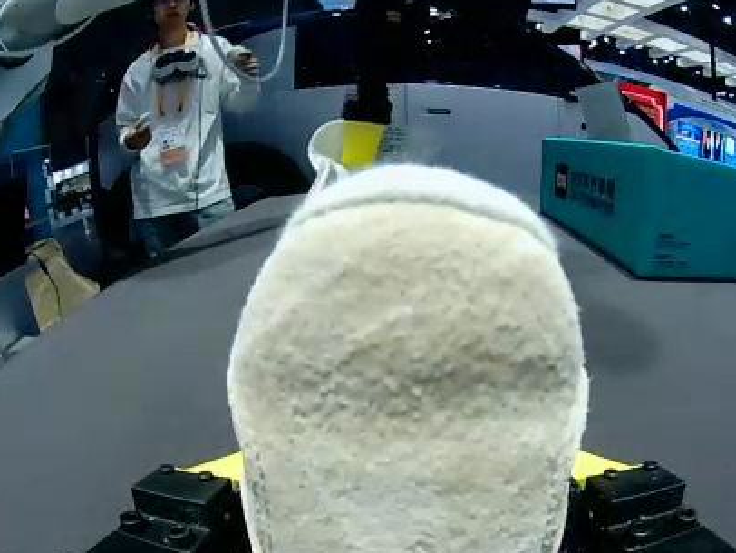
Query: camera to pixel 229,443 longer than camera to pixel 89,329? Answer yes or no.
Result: no
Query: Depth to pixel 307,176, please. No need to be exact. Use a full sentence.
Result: The picture puts pixel 307,176 at a depth of 255 centimetres.
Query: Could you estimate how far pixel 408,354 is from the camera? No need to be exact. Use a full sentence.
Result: From the lens, pixel 408,354 is about 6 centimetres away.
